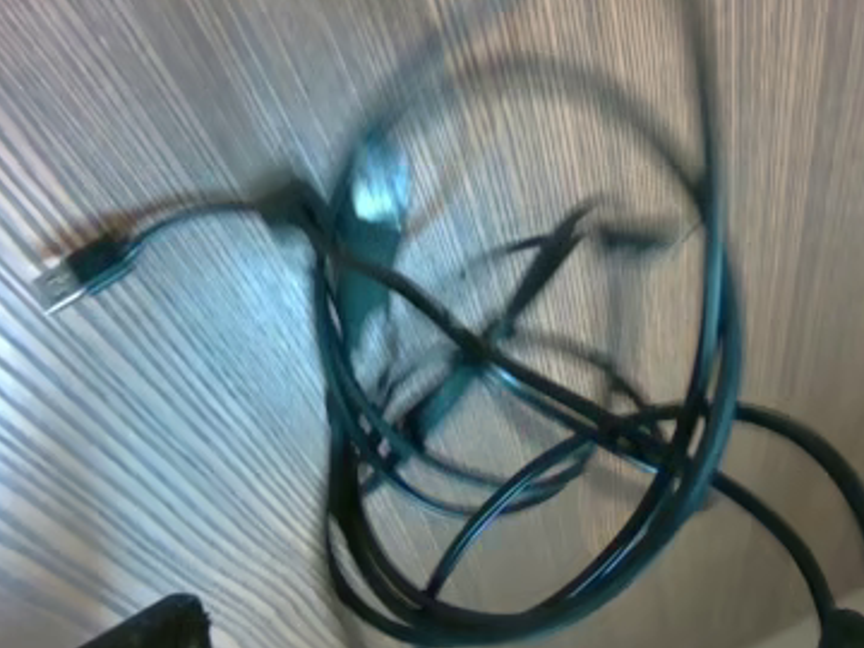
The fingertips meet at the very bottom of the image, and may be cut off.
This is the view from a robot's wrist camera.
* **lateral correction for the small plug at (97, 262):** left
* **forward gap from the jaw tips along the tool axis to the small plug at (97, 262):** 17.6 cm
